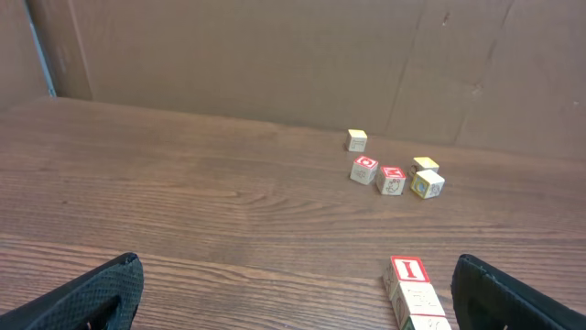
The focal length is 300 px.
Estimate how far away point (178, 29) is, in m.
0.56
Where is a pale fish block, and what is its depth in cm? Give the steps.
Location: (391, 178)
Edges: (376, 181), (405, 181)
Span in the image = 405 - 376 = 29 px
Real span: about 4.0 cm
Depth = focal length * real span / span in the image = 300 * 4.0 / 29 = 41.4 cm
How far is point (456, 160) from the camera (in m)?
0.56
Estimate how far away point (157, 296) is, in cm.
25.9
